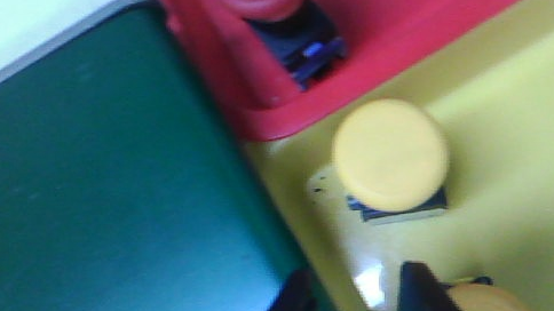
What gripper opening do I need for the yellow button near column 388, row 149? ~3.6 centimeters
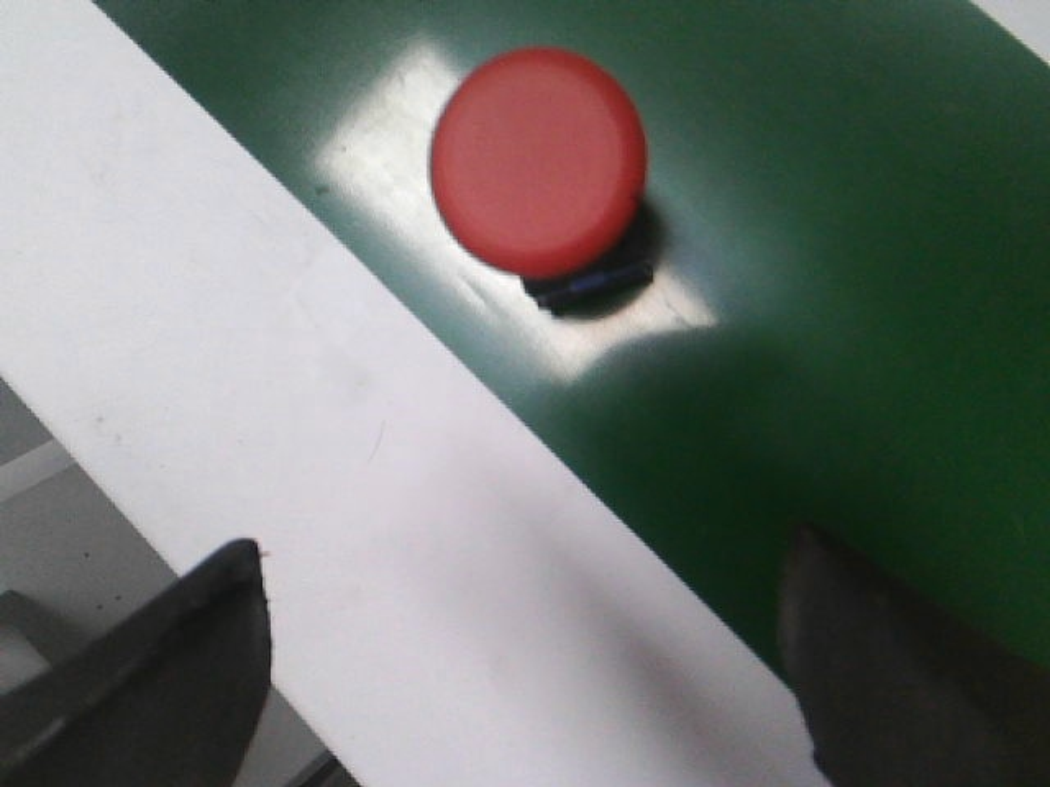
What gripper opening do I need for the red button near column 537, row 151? ~3.8 centimeters
